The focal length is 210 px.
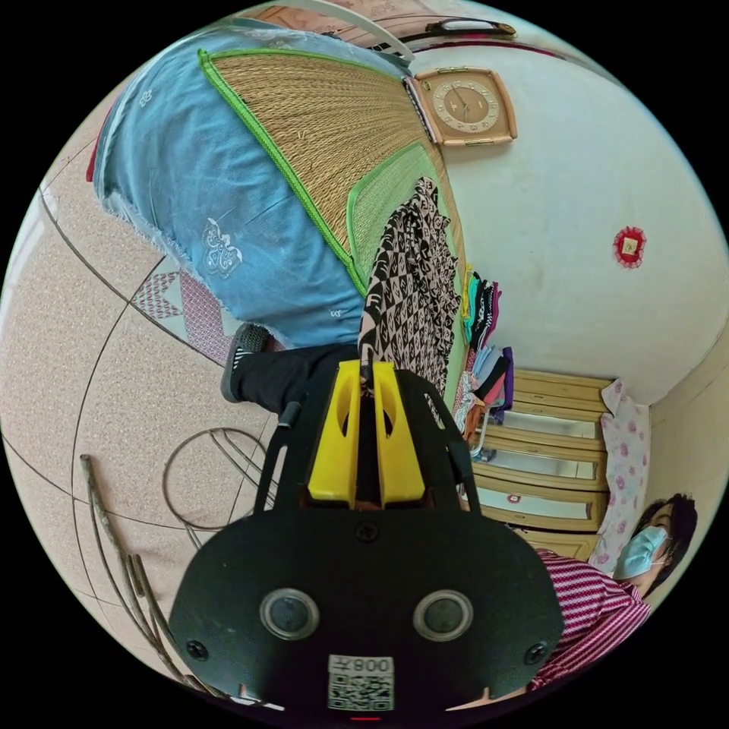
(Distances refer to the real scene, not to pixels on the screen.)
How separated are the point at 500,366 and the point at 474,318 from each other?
0.750 metres

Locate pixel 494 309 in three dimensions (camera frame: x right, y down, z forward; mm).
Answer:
(739, -355, 1079)

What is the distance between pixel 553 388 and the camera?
163.0 centimetres

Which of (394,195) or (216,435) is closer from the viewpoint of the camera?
(394,195)

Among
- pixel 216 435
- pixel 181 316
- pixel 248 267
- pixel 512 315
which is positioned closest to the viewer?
pixel 248 267

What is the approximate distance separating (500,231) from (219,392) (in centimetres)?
158.4

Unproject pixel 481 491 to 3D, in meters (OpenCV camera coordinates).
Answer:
(1.055, 1.119, 1.609)

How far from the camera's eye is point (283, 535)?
1.75 inches

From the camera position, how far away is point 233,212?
0.186m

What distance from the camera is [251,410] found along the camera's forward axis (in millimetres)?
751

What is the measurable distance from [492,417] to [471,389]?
25.55 inches

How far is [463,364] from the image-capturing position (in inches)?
57.11

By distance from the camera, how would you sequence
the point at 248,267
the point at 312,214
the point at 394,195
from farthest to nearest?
the point at 394,195, the point at 248,267, the point at 312,214

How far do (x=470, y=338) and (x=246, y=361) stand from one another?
1210mm

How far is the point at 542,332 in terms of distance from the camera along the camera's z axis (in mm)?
1404

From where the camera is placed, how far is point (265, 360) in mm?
475

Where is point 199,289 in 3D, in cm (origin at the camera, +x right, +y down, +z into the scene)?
(-52.9, -25.3, 51.3)

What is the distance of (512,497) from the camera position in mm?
1429

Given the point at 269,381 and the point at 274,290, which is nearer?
the point at 274,290

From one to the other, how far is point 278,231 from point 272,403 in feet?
1.079

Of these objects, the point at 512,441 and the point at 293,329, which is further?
the point at 512,441

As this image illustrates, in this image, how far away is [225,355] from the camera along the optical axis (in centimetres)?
64.4

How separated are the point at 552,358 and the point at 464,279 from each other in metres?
1.319
